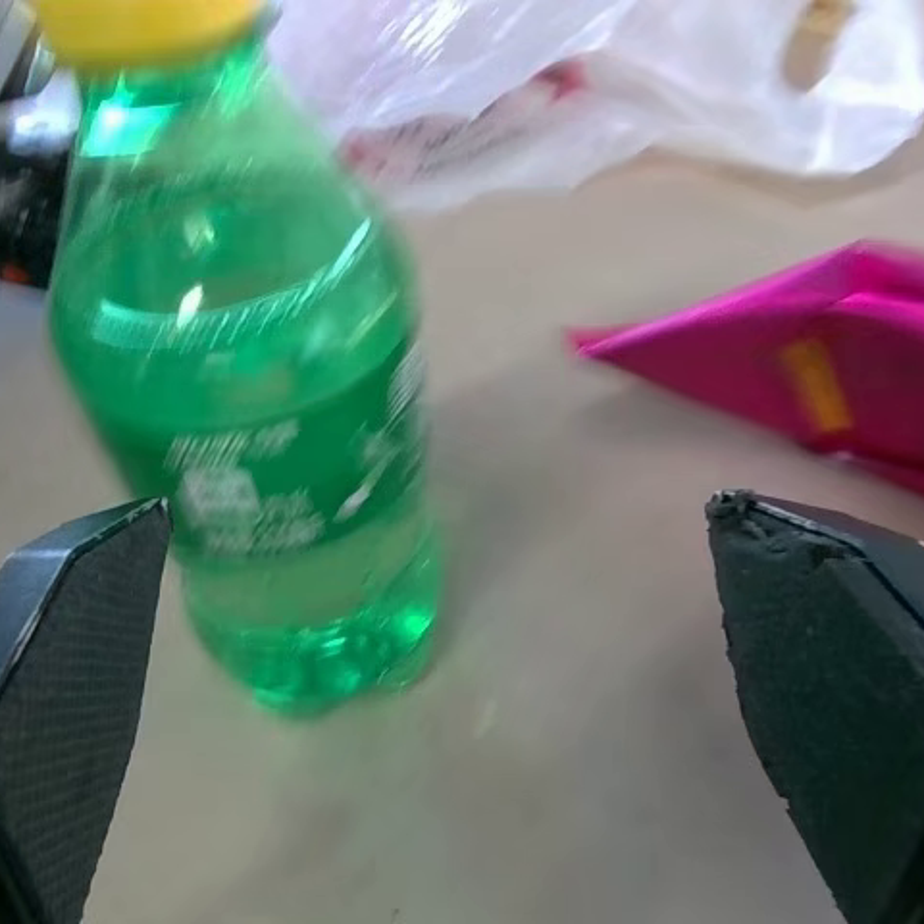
what is distance between the bag at pixel (578, 62) and the yellow cap at pixel (87, 29)
A. 13.8 cm
B. 9.1 cm
C. 20.8 cm
D. 31.3 cm
Answer: D.
Jaw opening for the green bottle?
A. 33.0 cm
B. 18.4 cm
C. 5.8 cm
D. 10.3 cm
Answer: C.
What distance separates the bag at pixel (578, 62) from the camera?
A. 107.0 cm
B. 187.6 cm
C. 34.8 cm
D. 61.0 cm
Answer: C.
How far into the scene is the green bottle, counting from the camera?
A. 11.2 cm
B. 6.7 cm
Answer: A.
